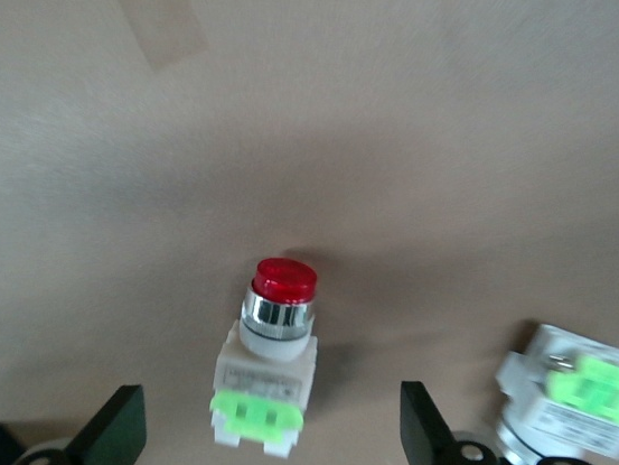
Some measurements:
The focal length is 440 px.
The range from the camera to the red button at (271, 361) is 16 centimeters.
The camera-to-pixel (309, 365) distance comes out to 17 centimeters.
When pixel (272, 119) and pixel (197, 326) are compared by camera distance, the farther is pixel (197, 326).
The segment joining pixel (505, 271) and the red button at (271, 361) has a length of 10 centimeters.
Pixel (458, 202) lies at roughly 16 centimeters from the camera.
